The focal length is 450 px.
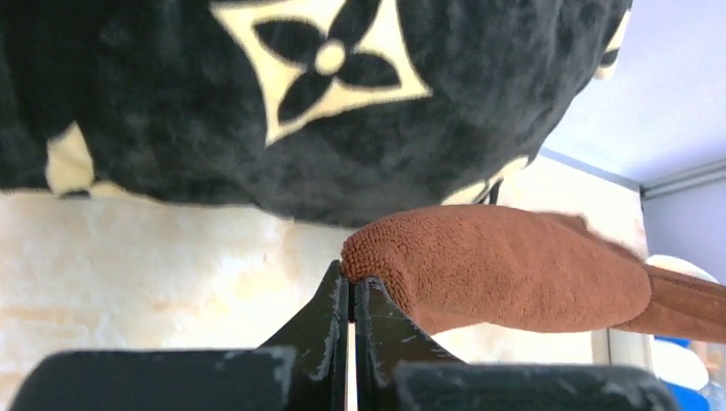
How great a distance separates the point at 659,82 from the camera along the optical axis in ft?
2.08

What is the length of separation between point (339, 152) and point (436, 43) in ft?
0.36

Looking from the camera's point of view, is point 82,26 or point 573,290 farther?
point 82,26

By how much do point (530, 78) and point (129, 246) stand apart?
38.3cm

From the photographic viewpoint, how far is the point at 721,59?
0.59m

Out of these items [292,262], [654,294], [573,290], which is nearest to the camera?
[573,290]

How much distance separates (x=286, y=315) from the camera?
1.553ft

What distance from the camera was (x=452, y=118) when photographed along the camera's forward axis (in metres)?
0.36

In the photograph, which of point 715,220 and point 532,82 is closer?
point 532,82

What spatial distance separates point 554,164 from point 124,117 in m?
0.70

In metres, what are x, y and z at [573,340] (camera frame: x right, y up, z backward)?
(0.325, -0.210, -0.695)

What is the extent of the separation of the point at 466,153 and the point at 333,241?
0.659 feet

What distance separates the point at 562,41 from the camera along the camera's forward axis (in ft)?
1.27

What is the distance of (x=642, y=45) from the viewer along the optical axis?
0.56m

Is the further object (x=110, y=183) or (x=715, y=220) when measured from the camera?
(x=715, y=220)

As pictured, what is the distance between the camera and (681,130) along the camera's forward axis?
751mm

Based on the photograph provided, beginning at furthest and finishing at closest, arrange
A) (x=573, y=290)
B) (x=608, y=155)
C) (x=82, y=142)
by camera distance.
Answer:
1. (x=608, y=155)
2. (x=82, y=142)
3. (x=573, y=290)

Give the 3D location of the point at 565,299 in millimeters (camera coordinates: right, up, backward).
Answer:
(90, -42, -200)

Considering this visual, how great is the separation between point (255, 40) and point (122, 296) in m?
0.27

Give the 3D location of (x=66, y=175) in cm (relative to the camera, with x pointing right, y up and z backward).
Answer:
(-23.9, 2.4, -35.3)

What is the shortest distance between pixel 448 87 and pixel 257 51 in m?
0.14

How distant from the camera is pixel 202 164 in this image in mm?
363

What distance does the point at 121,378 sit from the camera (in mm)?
32
